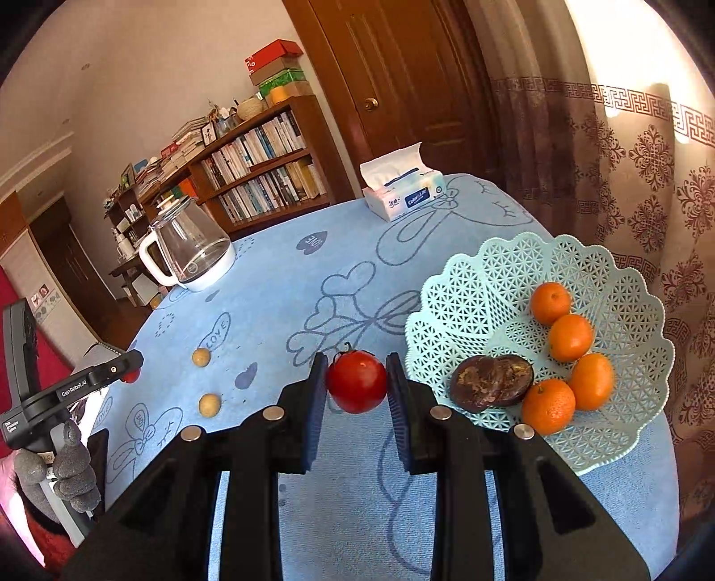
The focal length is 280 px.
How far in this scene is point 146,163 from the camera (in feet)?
5.149

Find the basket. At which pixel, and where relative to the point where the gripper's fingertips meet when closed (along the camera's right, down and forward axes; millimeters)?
(469,291), offset (105, -38, 109)

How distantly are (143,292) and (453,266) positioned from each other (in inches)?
135.84

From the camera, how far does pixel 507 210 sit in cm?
35.7

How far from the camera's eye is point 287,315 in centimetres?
35.6

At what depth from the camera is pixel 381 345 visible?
0.867 feet

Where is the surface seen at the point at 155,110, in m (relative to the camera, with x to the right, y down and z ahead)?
(-1.447, -1.326, 1.263)

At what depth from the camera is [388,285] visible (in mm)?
328

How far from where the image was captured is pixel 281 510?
16.1 cm

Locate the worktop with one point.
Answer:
[313, 277]

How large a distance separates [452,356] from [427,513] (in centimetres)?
12.4

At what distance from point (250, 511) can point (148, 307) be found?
142.61 inches

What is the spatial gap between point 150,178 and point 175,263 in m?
1.641

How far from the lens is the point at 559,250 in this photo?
208 mm

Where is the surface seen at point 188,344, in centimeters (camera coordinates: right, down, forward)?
(-27.3, 8.5, 38.7)

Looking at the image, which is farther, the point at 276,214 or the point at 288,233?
the point at 276,214

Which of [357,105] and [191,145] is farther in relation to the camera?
[191,145]

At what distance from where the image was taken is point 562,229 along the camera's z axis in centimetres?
78.0

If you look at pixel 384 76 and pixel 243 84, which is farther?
pixel 243 84
